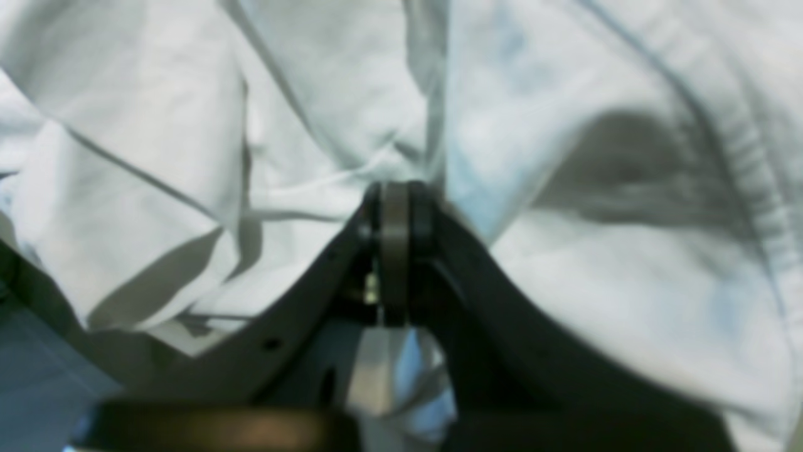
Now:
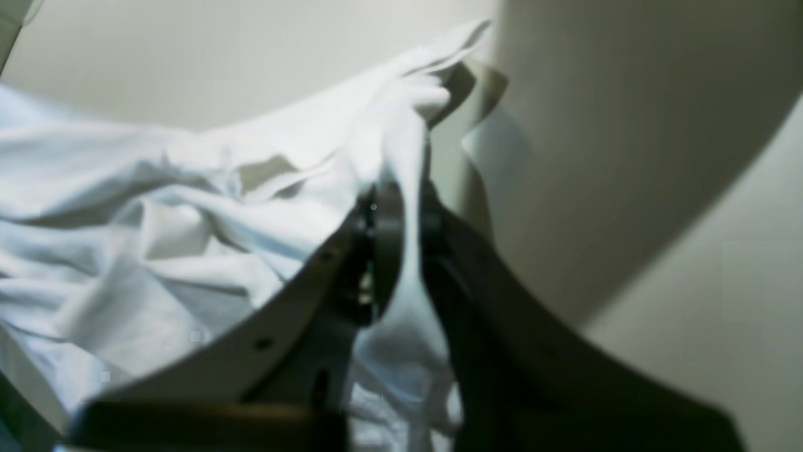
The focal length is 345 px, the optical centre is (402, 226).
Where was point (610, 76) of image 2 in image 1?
out of view
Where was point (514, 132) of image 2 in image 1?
out of view
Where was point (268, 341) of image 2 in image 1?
on the gripper
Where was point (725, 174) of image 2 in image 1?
out of view
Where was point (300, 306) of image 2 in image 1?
on the gripper
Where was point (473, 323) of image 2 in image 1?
on the gripper
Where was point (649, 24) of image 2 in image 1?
out of view
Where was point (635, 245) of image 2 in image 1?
out of view
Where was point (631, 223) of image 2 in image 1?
out of view
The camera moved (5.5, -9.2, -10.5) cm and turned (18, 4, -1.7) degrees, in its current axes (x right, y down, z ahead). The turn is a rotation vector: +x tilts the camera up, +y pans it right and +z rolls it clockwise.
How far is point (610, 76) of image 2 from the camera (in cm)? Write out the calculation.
Match in image 1: out of view, so can't triangulate
Depth by eye ≈ 19.3 cm
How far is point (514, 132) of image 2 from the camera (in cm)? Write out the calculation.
Match in image 1: out of view, so can't triangulate
Depth by eye ≈ 20.5 cm
